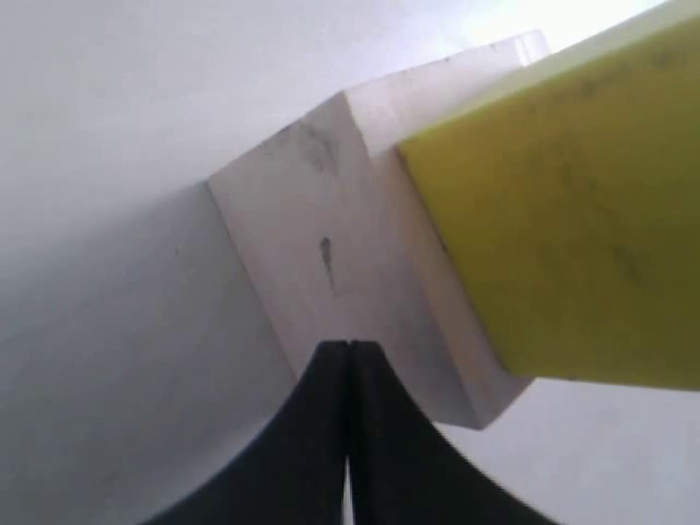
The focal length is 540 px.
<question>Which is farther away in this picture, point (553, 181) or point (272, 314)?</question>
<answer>Point (272, 314)</answer>
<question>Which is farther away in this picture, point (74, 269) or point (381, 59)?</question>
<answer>Point (381, 59)</answer>
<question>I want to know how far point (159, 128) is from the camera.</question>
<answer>6.6 inches</answer>
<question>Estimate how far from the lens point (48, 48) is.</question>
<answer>6.0 inches</answer>
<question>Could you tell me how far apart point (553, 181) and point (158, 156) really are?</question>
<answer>4.7 inches</answer>
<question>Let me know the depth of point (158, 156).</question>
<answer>6.5 inches</answer>
